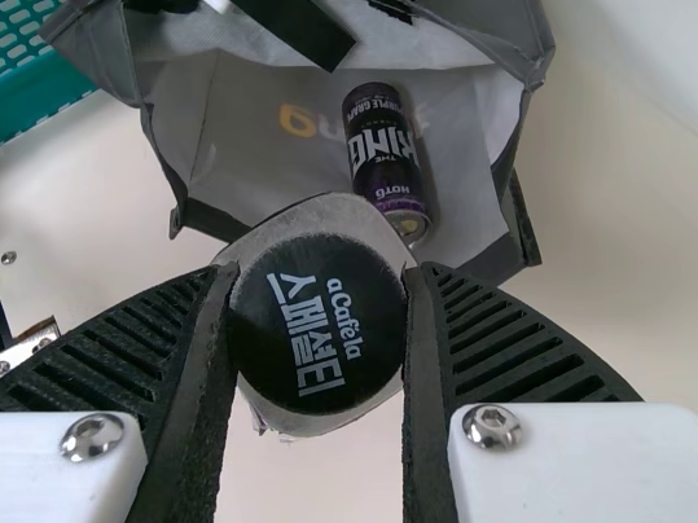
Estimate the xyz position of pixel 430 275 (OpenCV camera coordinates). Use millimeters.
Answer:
(18, 3, 111)

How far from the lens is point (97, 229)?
0.49 metres

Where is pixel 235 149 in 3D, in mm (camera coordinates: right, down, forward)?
(-95, -93, 421)

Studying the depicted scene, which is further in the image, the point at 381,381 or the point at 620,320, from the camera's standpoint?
the point at 620,320

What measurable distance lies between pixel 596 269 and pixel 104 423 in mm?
408

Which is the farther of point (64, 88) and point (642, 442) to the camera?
point (64, 88)

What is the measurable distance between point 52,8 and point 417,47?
64.0 centimetres

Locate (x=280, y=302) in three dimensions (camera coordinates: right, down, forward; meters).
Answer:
(-0.014, 0.008, 0.103)

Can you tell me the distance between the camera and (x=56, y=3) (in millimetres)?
679

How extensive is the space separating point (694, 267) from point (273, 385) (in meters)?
0.41

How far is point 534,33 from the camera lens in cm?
25.5

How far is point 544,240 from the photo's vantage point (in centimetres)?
41.9

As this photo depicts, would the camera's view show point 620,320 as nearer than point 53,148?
Yes

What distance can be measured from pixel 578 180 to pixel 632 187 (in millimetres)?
45

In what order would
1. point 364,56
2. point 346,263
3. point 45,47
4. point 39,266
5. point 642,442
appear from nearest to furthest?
point 642,442
point 346,263
point 364,56
point 39,266
point 45,47

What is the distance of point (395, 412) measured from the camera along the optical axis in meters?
0.38

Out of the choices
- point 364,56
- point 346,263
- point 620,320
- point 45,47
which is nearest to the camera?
point 346,263

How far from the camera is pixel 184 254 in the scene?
0.46 meters

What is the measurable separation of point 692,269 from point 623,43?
0.694 feet

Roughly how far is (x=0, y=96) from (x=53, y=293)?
21.7 centimetres

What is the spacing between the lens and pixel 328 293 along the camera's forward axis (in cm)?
10.3

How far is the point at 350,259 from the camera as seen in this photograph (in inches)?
4.05

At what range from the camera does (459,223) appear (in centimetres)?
39.2
